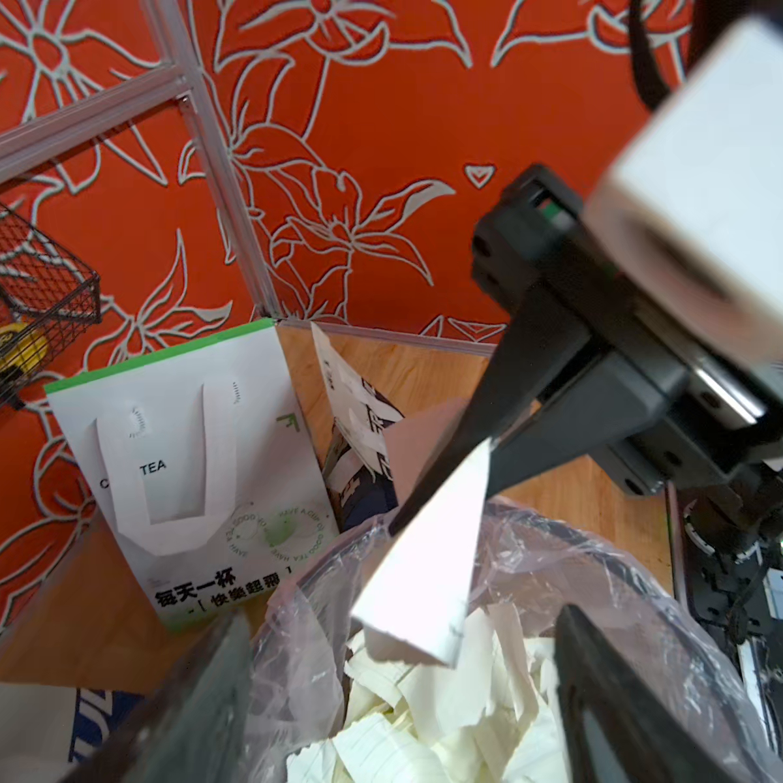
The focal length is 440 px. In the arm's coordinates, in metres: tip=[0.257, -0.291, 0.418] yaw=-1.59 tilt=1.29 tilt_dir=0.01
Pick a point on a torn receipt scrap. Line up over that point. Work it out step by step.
Torn receipt scrap: pixel (470, 724)
Spot straight below the gripper: (402, 627)
Gap right in the image: about 0.015 m
Gap up in the image: about 0.023 m, ignoring height (the point only appears below the landing spot because of the viewpoint)
Image right, in the arm's axes = (cos(yaw), sin(yaw)) = (cos(-1.59), sin(-1.59)) = (-0.019, -1.000)
Image up, in the arm's axes = (-sin(yaw), cos(yaw)) = (1.000, -0.019)
Move = gap right * image right + gap up * image up = 0.015 * (-0.019, -1.000) + 0.023 * (1.000, -0.019) = (0.023, -0.015) m
New position = tip + move = (0.257, -0.291) + (0.023, -0.015) = (0.280, -0.306) m
Distance to move = sqrt(0.023^2 + (-0.015)^2) = 0.027 m
Lined up before moving (within 0.02 m)? 0.027 >= 0.02, so no
